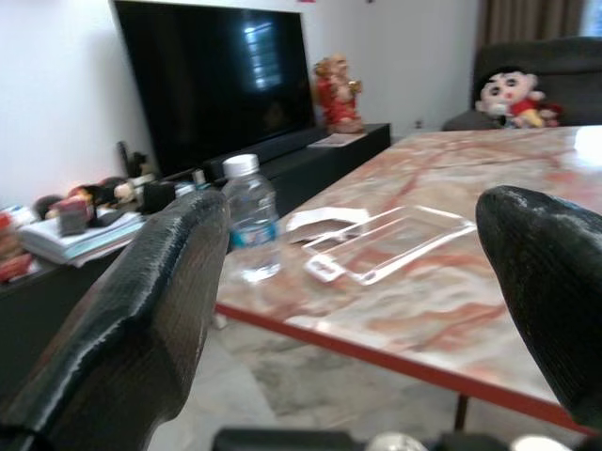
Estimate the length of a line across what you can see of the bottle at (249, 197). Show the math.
Actual span ≈ 13.4 cm
Edges: (243, 154), (261, 278)
Span in pixels = √((261 − 243)² + (278 − 154)²) = 125 px
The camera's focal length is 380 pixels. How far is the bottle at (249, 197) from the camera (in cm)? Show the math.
Distance = focal length × actual span ÷ span in pixels = 380 × 13.4 ÷ 125 = 40.7 cm
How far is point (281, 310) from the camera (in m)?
0.357
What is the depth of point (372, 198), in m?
0.602
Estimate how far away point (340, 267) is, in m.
0.385
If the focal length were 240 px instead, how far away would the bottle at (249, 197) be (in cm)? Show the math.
Distance = focal length × actual span ÷ span in pixels = 240 × 13.4 ÷ 125 = 25.7 cm
